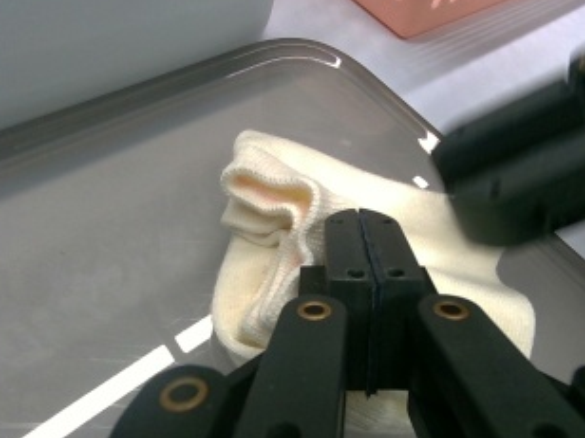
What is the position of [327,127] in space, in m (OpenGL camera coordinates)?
(0.014, 0.037, -0.166)

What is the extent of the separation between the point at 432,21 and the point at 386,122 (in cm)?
8.0

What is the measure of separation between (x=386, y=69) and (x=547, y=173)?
125 millimetres

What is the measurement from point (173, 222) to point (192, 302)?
28mm

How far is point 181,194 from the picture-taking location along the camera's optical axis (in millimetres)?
138

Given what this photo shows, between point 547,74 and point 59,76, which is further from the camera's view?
point 547,74

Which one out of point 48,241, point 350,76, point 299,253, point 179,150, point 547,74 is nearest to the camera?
point 299,253

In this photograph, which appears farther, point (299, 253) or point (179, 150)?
point (179, 150)

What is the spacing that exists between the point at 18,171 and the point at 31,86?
0.088 ft

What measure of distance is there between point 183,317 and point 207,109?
0.083 m

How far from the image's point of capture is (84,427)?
99 millimetres

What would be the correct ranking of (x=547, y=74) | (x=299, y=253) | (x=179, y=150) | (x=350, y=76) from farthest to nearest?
(x=547, y=74), (x=350, y=76), (x=179, y=150), (x=299, y=253)

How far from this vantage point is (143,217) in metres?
0.131

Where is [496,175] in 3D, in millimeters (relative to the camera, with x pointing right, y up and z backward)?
(46, 10, -90)

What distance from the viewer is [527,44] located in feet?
0.757

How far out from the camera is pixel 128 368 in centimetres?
10.7

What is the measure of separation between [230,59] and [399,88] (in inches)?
3.04

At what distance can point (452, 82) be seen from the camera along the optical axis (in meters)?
0.198

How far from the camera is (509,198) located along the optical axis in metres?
0.089

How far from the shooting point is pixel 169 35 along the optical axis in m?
0.147

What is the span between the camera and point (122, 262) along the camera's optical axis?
0.401 ft

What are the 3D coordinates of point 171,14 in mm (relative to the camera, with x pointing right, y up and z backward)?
(-41, 70, -141)

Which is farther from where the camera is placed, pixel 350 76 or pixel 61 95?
pixel 350 76
